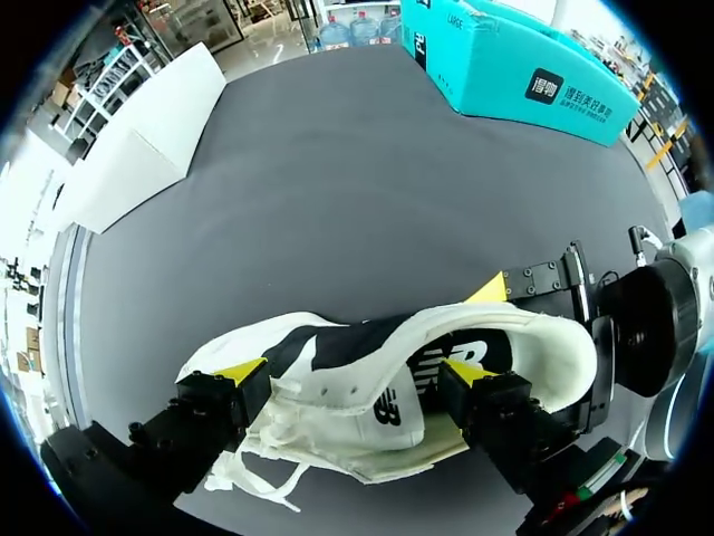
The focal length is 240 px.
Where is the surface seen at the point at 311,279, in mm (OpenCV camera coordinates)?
(-38, 6, 203)

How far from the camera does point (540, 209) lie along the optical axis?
0.191 meters

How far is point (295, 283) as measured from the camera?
0.672 ft

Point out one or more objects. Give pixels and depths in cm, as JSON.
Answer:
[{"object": "table", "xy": [336, 168], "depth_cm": 23.0}, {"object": "shoe", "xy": [368, 422], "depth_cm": 9.2}]

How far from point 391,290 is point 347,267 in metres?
0.042

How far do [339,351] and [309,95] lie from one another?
0.352 meters

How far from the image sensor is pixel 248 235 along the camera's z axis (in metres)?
0.224

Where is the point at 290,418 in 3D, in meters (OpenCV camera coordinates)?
(-0.031, 0.070, 0.095)

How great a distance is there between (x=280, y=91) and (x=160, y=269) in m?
0.334

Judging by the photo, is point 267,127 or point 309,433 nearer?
point 309,433

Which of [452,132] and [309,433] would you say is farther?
[452,132]

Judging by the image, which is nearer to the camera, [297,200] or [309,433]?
[309,433]

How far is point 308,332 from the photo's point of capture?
14.7cm

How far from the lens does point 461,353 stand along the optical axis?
13.8 centimetres

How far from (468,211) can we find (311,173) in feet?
0.536

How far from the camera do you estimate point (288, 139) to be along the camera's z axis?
25.3cm

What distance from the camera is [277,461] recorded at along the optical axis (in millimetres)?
164

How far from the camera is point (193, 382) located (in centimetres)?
6.2
